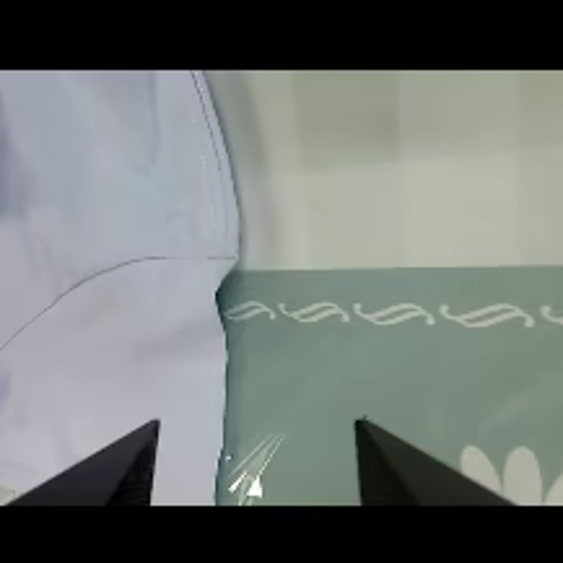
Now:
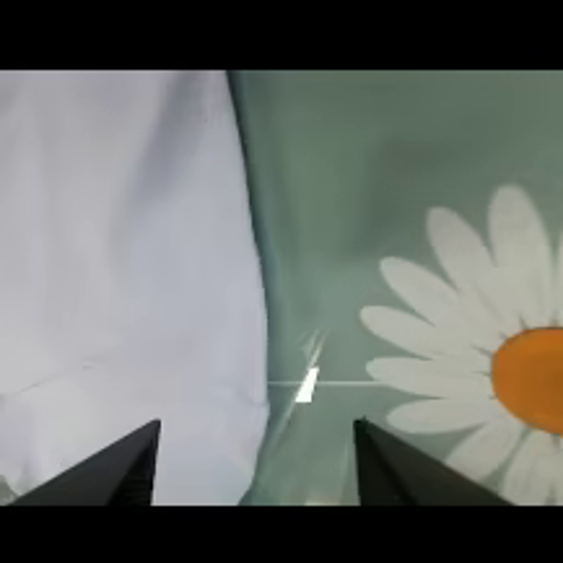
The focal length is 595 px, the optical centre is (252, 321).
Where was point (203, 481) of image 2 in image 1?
out of view
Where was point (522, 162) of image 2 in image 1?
[530, 433]
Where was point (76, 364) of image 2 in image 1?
hidden
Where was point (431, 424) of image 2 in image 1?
out of view
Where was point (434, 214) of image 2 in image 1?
[463, 447]
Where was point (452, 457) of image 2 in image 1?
out of view
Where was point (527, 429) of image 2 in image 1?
out of view
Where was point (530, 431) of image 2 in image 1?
out of view
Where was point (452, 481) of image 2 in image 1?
on the gripper
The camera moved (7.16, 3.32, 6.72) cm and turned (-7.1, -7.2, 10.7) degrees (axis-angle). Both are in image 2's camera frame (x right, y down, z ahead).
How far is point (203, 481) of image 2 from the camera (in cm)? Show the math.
In image 1: out of view, so can't triangulate
Depth ≈ 29.9 cm
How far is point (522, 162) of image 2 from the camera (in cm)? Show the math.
In image 1: (530, 433)
Lens distortion: small
Without the rotation = (530, 433) rotated by (7.1, 7.2, -10.7) degrees = (634, 300)
Disparity in y = 300 − 162 = 138 px
Pixels from centre = 300 − 321 = -21 px
Depth = (focal length × move down − pixels from centre × move ahead) ÷ disparity = (595 × 3.32 − (-21) × 6.72) ÷ 138 = (1975.4 − (-141.12)) ÷ 138 = 2116.52 ÷ 138 = 15.3 cm
